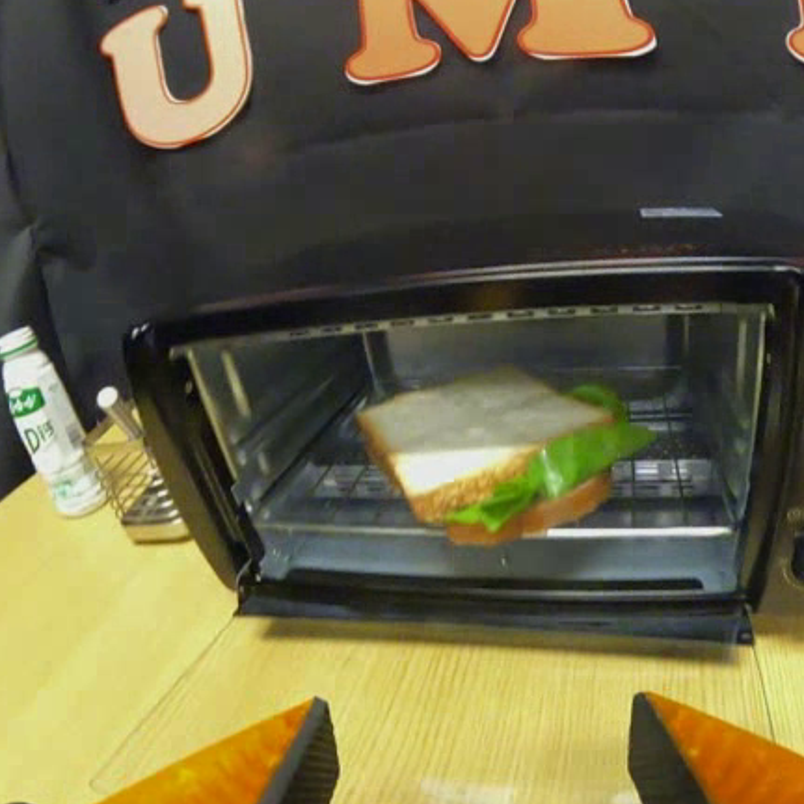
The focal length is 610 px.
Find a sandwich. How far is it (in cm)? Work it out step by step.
Location: (499, 449)
Opposite edges: (392, 483), (628, 422)
Span in the image = √((628 − 392)² + (483 − 422)²) = 244 px
Real span ≈ 10.9 cm
Distance = focal length × real span ÷ span in the image = 610 × 10.9 ÷ 244 = 27.2 cm
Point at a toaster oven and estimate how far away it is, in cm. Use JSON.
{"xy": [763, 350], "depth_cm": 20.1}
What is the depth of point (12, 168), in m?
0.69
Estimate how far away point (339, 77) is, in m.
0.56
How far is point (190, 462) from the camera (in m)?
0.27
